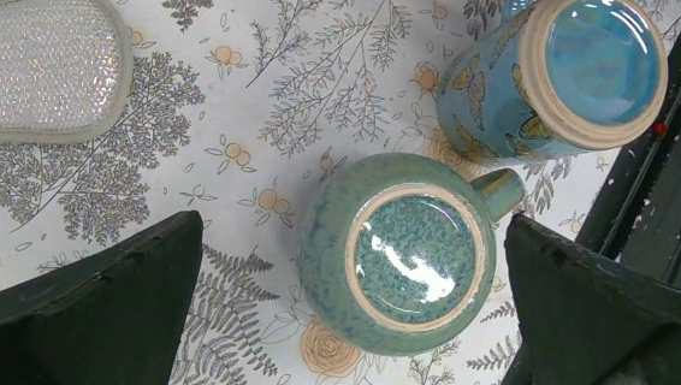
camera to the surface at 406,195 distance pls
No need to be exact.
10 in
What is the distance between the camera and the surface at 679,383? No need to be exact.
3 in
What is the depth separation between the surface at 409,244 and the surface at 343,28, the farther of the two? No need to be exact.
3 in
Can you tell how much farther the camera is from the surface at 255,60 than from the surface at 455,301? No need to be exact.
3 in
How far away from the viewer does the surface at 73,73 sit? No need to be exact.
11 in
